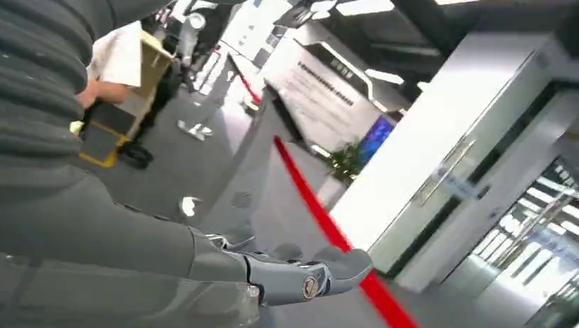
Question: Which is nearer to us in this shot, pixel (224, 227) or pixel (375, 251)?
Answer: It's pixel (224, 227).

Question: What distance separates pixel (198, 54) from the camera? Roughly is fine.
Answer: Pixel (198, 54) sits about 2.0 m away.

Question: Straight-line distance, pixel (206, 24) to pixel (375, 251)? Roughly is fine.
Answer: 2.6 m or so.

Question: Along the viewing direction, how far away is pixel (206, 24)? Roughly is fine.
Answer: I'd say 1.8 m.

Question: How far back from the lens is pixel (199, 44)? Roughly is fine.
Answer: Roughly 1.9 m from the viewpoint.

